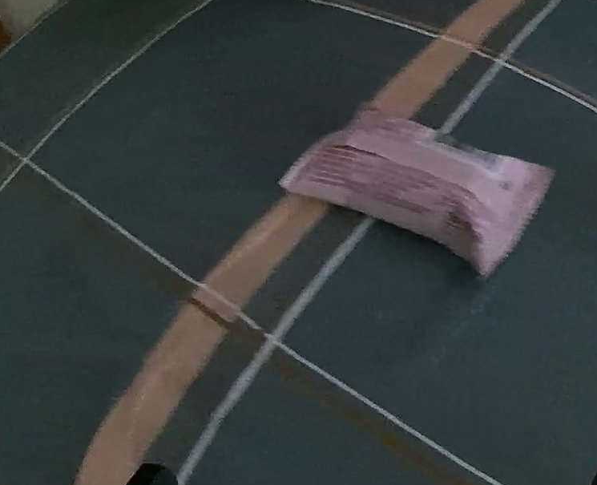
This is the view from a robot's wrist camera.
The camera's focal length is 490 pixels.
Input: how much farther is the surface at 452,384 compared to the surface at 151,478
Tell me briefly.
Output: 94 millimeters.
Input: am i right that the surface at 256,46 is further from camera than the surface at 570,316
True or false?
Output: True.
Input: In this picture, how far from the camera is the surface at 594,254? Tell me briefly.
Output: Depth: 205 millimeters.
